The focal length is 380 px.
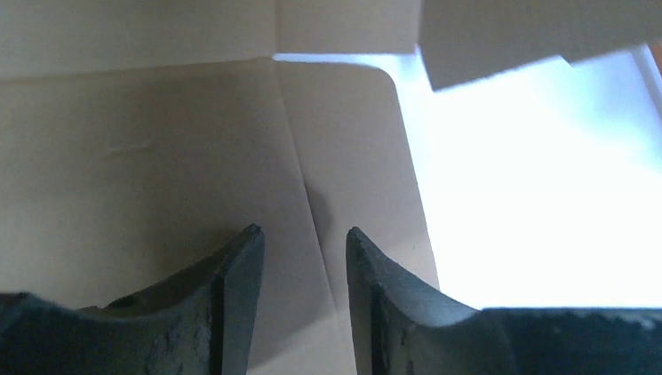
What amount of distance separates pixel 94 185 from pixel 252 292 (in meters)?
0.063

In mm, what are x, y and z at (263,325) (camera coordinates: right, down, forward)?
(-26, 53, 146)

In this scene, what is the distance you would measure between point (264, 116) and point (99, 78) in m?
0.060

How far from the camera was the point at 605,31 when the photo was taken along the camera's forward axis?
12.0cm

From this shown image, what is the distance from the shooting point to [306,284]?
15.6 centimetres

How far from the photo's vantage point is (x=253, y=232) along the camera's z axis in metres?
0.132

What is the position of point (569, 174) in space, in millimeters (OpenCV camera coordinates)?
(178, -10, 291)

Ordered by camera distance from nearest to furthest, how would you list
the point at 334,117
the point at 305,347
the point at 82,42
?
the point at 82,42
the point at 305,347
the point at 334,117

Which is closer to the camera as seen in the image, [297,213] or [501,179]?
[297,213]

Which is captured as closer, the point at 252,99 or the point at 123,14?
the point at 123,14

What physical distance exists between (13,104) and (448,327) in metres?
0.137

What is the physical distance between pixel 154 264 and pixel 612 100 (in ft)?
1.244

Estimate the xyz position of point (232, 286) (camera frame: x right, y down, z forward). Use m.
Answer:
(-0.025, 0.025, 0.096)

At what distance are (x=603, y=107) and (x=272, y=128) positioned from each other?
0.305m

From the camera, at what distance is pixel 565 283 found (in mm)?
283

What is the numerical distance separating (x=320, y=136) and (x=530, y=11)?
90 millimetres

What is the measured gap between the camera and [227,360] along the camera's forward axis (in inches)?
3.59

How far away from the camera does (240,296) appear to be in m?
0.106

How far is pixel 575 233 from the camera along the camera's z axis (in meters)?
0.293

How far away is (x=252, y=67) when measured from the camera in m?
0.159

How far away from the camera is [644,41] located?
11.7 centimetres

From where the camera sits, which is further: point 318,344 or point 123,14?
point 318,344

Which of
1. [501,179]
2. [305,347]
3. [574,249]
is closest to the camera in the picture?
[305,347]
